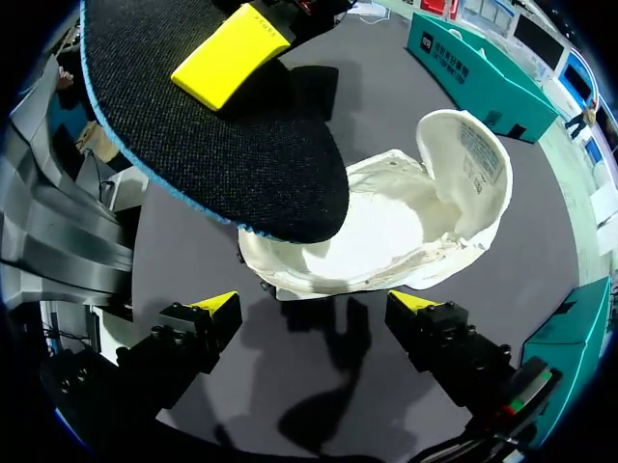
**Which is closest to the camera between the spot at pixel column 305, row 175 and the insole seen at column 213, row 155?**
The insole seen at column 213, row 155.

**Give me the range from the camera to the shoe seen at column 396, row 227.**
Roughly 19.5cm.

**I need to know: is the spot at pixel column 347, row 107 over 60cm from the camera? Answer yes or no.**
No.

